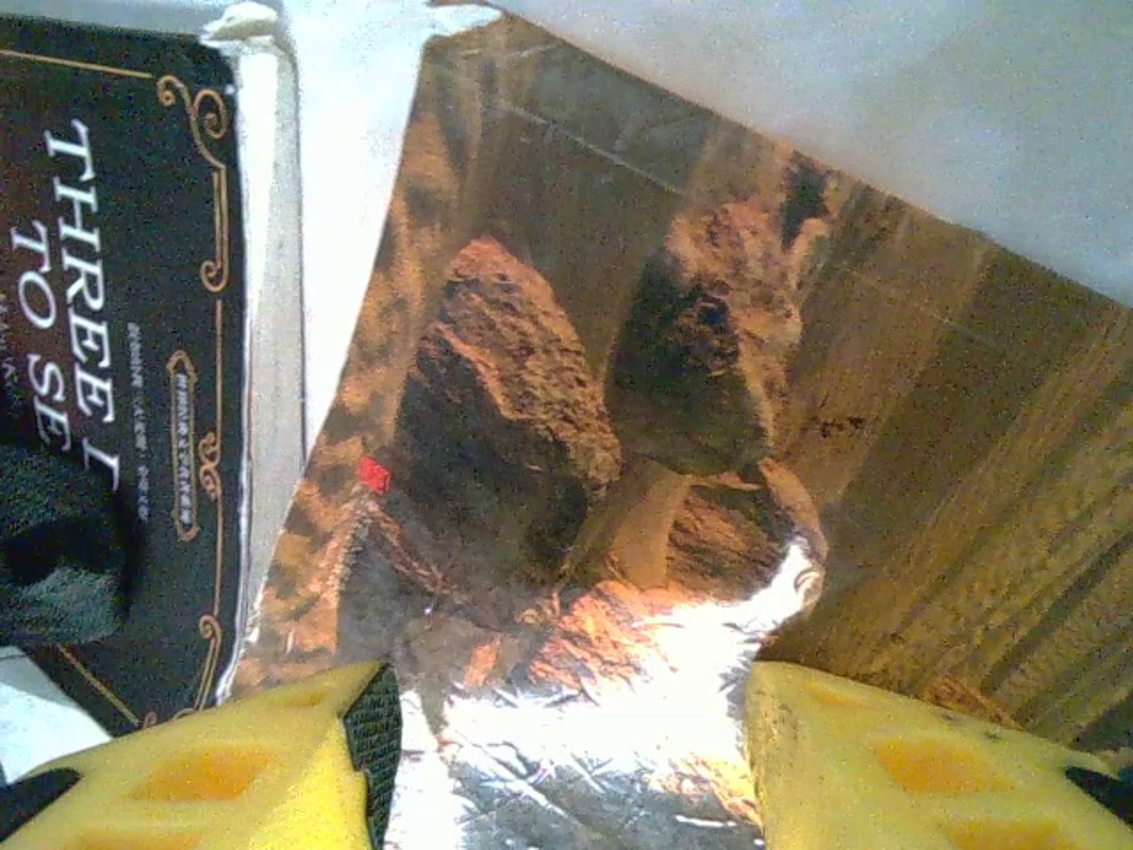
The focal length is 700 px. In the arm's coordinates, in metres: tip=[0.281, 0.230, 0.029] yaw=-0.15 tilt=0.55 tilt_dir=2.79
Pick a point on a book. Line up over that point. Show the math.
Book: pixel (151, 305)
Going straight down, the gripper lands at: (611, 648)
Offset right in the picture: about -0.096 m
Offset up in the picture: about 0.043 m
Picture right, in the arm's axes = (cos(yaw), sin(yaw)) = (cos(-0.15), sin(-0.15)) = (0.989, -0.149)
Picture up, in the arm's axes = (-sin(yaw), cos(yaw)) = (0.149, 0.989)
Move = offset right * picture right + offset up * picture up = -0.096 * (0.989, -0.149) + 0.043 * (0.149, 0.989) = (-0.089, 0.057) m
New position = tip + move = (0.281, 0.230) + (-0.089, 0.057) = (0.192, 0.287) m
Length of the move = sqrt((-0.089)^2 + 0.057^2) = 0.106 m
Lined up before moving (within 0.02 m)? 0.106 >= 0.02, so no
